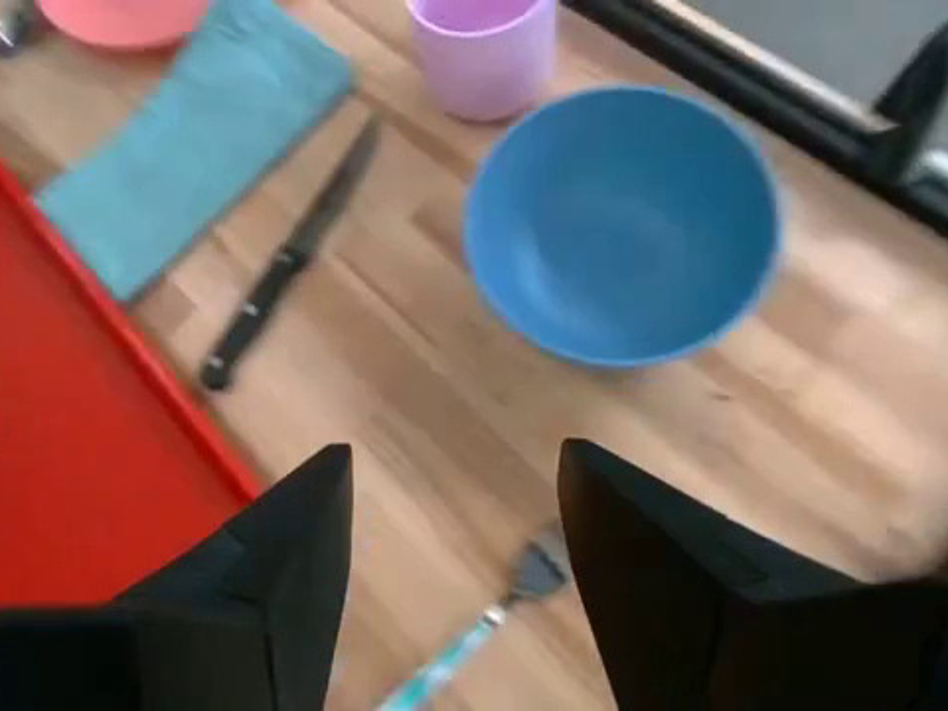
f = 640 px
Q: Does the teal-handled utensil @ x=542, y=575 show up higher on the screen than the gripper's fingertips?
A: No.
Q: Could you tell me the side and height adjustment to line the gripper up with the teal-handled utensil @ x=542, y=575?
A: Correction is 6.9 centimeters right and 17.2 centimeters down.
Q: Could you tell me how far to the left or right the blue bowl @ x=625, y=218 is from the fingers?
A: Should be 12.3 centimeters right.
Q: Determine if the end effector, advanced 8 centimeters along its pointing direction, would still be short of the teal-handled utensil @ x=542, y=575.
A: Yes.
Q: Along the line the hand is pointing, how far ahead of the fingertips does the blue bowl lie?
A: The blue bowl: 27.9 centimeters.
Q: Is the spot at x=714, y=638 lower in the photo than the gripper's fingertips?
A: Yes.
